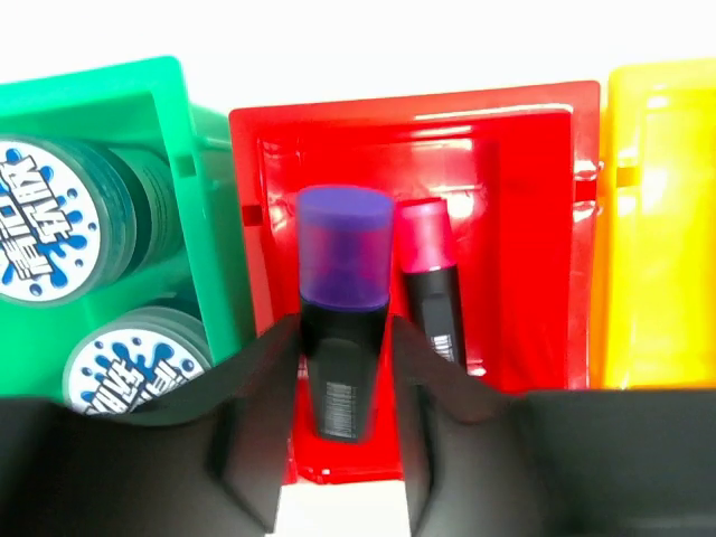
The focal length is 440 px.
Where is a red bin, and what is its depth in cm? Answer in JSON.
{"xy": [527, 225], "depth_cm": 18.2}
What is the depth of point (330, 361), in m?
0.138
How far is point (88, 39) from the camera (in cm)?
21.1
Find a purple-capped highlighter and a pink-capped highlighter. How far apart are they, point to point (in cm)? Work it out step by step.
Purple-capped highlighter: at (345, 258), depth ≈ 11.9 cm
Pink-capped highlighter: at (431, 279), depth ≈ 21.0 cm
Difference in the image plane ≈ 3.8 cm
Depth difference = 21.0 - 11.9 = 9.1 cm
Distance = √(difference in the image plane² + depth difference²) = √(3.8² + 9.1²) = 9.9 cm
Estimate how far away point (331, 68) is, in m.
0.209
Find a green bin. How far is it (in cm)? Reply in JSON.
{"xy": [168, 112], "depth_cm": 14.1}
